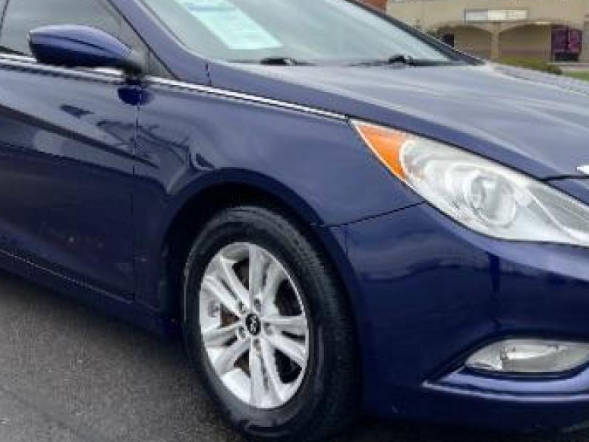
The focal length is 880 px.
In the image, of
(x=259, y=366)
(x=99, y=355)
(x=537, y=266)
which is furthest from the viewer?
(x=99, y=355)

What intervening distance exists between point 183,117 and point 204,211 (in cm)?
32

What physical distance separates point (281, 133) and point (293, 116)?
0.21ft

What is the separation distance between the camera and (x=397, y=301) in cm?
238

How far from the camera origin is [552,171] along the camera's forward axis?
7.77 feet

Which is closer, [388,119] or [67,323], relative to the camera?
[388,119]

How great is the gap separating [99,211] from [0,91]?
0.88 meters

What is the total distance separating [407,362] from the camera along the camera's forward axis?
241cm

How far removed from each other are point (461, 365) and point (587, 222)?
1.66 ft

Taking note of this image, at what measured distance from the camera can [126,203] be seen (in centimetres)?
310

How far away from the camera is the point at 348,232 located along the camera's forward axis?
244 cm

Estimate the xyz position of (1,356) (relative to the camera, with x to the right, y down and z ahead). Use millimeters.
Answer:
(-1194, 550, 3622)

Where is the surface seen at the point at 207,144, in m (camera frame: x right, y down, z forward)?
(-0.28, -0.24, 2.81)

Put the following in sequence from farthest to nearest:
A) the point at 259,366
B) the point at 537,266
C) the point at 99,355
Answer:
the point at 99,355
the point at 259,366
the point at 537,266

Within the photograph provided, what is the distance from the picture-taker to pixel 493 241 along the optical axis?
2.29 metres

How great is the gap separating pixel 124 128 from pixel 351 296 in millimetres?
1116

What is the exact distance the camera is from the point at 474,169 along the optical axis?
7.83 ft

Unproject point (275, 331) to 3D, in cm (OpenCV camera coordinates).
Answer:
(-6, 34, 273)

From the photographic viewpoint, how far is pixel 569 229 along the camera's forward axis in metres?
2.32

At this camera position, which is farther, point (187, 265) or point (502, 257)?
point (187, 265)

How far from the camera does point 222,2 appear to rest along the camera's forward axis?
350 cm

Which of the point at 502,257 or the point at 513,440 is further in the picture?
the point at 513,440

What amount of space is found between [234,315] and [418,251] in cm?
76
